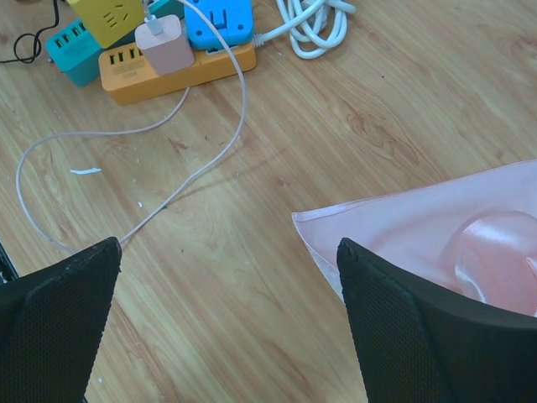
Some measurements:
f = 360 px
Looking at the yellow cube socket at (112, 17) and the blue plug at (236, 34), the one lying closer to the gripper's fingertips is the blue plug.
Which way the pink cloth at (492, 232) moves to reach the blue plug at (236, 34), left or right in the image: left.
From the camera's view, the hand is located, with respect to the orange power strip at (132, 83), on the right.
